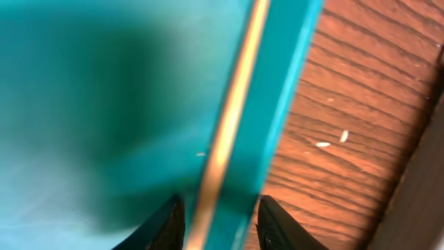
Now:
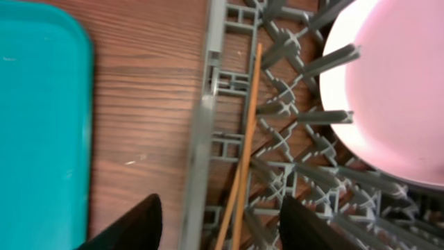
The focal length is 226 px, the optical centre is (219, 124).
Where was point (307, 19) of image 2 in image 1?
out of view
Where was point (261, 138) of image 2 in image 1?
out of view
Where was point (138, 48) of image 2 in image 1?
out of view
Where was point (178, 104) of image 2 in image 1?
[420, 47]
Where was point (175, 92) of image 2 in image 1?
[427, 20]
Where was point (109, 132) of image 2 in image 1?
[306, 74]
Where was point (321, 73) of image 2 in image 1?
out of view
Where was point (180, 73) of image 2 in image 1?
out of view
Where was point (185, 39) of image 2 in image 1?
out of view
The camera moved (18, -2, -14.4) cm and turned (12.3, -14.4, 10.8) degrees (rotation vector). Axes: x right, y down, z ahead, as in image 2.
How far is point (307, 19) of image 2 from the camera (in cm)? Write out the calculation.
In image 1: out of view, so can't triangulate
Depth ≈ 24.2 cm
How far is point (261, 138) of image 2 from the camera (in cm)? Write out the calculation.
In image 1: out of view, so can't triangulate
Depth ≈ 25.6 cm
